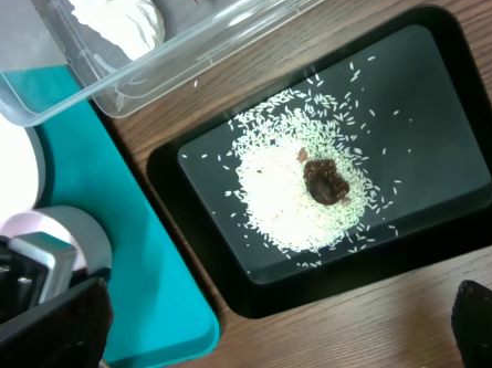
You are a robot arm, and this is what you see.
How far do I shift left or right to line up with the black tray at 458,211?
right: 15.4 cm
By how much should the gripper move forward to bring its tips level with the black tray at 458,211?
19.7 cm
